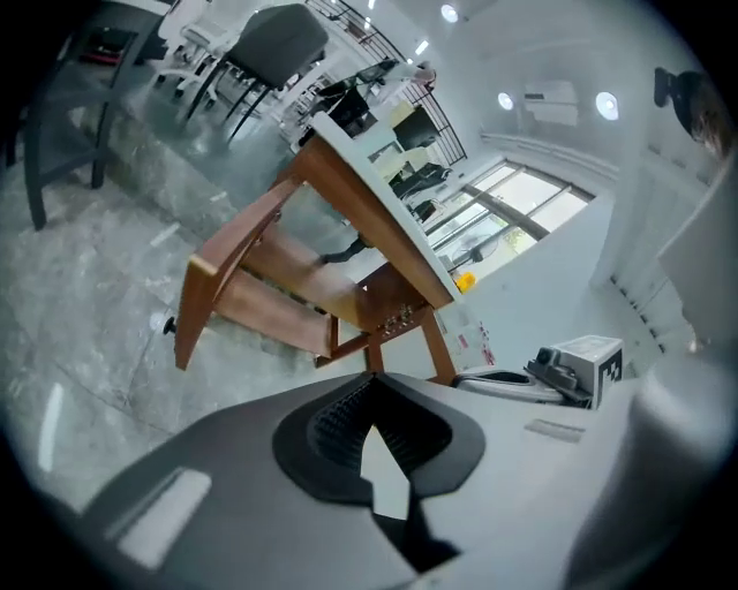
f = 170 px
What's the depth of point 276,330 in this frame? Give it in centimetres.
63.5
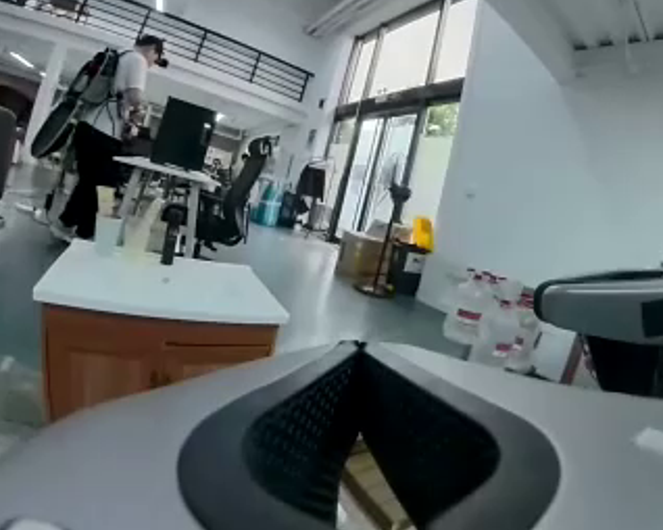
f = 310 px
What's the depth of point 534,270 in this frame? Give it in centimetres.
239.4
